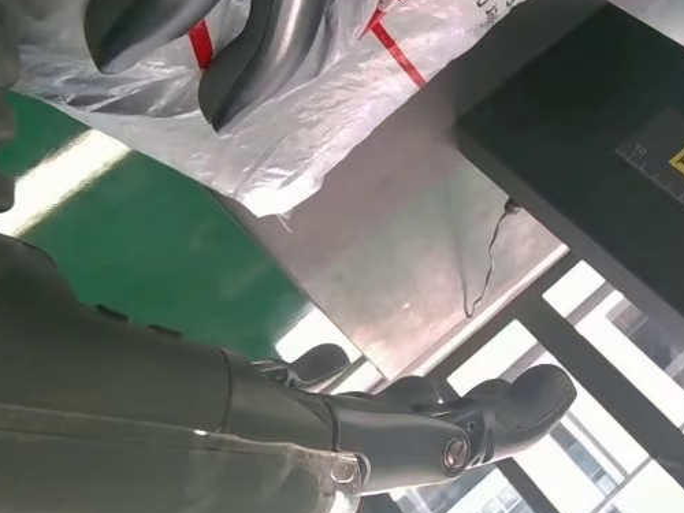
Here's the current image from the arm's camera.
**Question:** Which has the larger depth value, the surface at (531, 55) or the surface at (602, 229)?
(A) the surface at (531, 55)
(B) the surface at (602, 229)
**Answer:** A

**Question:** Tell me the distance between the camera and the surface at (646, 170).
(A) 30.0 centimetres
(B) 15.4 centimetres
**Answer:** A

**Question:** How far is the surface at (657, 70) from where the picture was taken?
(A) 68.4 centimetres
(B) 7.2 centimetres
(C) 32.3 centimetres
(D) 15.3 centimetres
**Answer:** C

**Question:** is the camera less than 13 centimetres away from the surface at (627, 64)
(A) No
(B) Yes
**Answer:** A

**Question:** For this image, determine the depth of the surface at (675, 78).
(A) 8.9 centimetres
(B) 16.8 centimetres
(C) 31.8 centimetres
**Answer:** C

